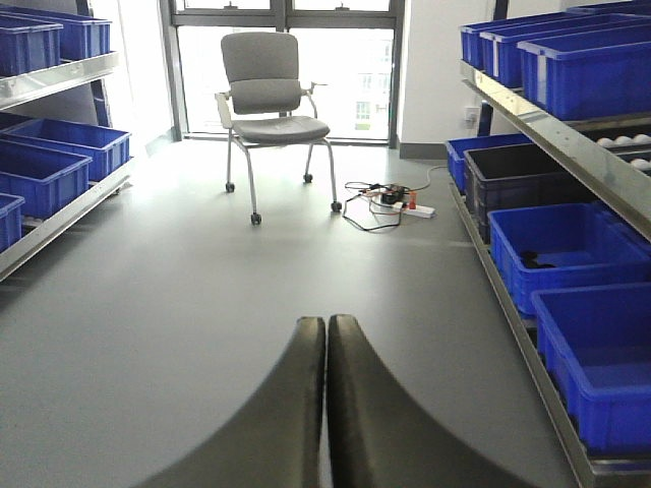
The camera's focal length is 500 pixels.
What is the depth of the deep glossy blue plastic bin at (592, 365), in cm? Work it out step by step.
Physical size ≈ 38.5 cm
Edge pixels: (591, 286), (595, 454)
Size in the image = √((595 − 591)² + (454 − 286)²) = 168 px
Depth = focal length × physical size / size in the image = 500 × 38.5 / 168 = 114.6 cm
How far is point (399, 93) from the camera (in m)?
3.662
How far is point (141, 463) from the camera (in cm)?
123.8
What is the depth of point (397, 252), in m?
2.236
